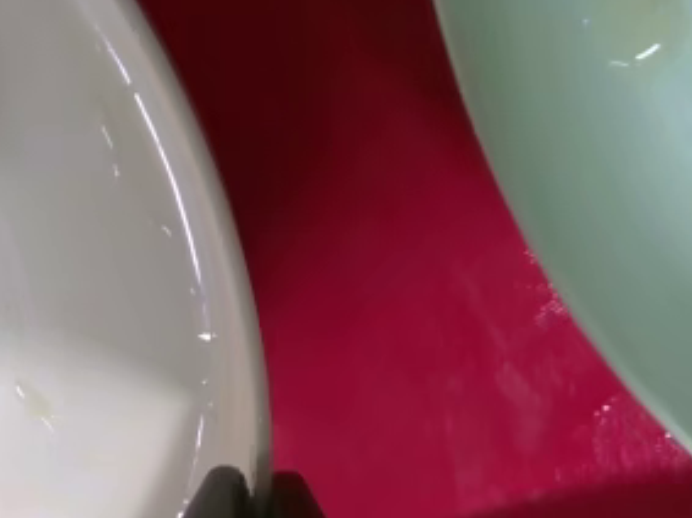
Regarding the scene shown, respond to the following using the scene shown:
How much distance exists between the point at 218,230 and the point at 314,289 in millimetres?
15

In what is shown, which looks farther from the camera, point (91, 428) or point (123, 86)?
point (91, 428)

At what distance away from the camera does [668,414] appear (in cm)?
8.1

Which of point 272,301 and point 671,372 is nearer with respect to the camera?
point 671,372

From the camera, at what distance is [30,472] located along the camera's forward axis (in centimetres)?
12.8

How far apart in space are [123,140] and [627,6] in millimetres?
61

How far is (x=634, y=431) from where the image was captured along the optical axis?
0.106 metres

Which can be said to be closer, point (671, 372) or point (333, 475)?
point (671, 372)

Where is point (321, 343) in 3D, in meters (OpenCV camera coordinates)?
(-0.004, 0.011, 0.109)

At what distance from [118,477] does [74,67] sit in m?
0.065

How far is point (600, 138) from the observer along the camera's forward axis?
0.082 meters

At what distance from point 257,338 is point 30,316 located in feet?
0.119

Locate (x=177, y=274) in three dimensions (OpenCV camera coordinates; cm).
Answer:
(-2.3, 0.2, 10.8)

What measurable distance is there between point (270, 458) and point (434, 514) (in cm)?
2.4

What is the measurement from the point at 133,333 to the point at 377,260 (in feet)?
0.125

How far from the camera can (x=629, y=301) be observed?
0.082 meters

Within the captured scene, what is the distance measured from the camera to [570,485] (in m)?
0.111

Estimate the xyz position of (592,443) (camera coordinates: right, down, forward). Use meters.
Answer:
(0.031, 0.024, 0.108)

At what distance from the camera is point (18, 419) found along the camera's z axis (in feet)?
0.408

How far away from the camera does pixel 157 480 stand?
0.123m

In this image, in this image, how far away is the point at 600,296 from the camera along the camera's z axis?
81 millimetres
